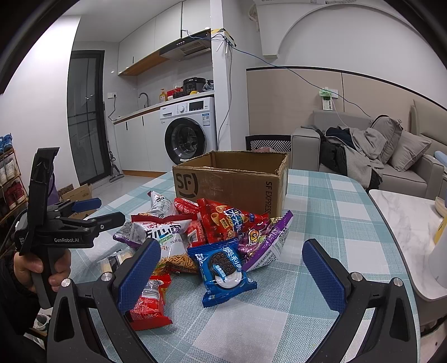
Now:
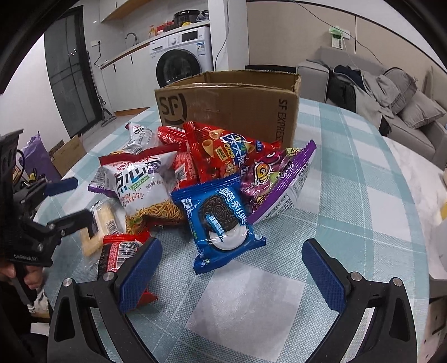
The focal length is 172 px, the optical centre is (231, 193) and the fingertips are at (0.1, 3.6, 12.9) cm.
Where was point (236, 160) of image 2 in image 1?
[235, 228]
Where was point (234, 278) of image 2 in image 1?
[232, 310]
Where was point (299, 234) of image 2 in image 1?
[283, 280]
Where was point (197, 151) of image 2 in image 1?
[206, 220]
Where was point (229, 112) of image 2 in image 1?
[230, 191]
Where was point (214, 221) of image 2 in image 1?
[219, 268]
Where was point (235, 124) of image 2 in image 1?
[234, 200]
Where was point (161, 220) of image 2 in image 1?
[179, 267]
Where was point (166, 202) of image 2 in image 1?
[184, 254]
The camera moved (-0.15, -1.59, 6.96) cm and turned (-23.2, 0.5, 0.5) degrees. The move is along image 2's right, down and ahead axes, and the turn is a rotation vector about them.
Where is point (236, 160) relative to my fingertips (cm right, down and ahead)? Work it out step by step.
Same point in image 1: (235, 228)
Lens distortion: small
With the camera's turn undone = (235, 228) rotated by (23.2, -0.5, -0.5) degrees = (233, 157)
Parallax in x = 233 - 236 = -3 px, too small to triangulate
Depth ≈ 17.6 cm
Right of the camera = (x - centre x) × depth / focal length = (236 - 231) × 17.6 / 172 = 0.5 cm
Down from the camera = (y - centre y) × depth / focal length = (160 - 193) × 17.6 / 172 = -3.4 cm
From the fingertips = (right, down, depth) - fingertips = (0.5, -3.4, 17.6) - (0.1, 3.6, 12.9) = (0.4, -7.0, 4.7) cm
Between the fingers? no
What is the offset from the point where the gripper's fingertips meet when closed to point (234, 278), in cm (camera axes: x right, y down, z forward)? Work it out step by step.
Same point in image 1: (232, 310)
Lens distortion: too large to triangulate
Depth ≈ 14.5 cm
Right of the camera ≈ 0.3 cm
Down from the camera ≈ 7.9 cm
From the fingertips = (right, down, depth) - fingertips = (0.3, 7.9, 14.5) - (0.1, 3.6, 12.9) = (0.2, 4.3, 1.6) cm
Between the fingers? no
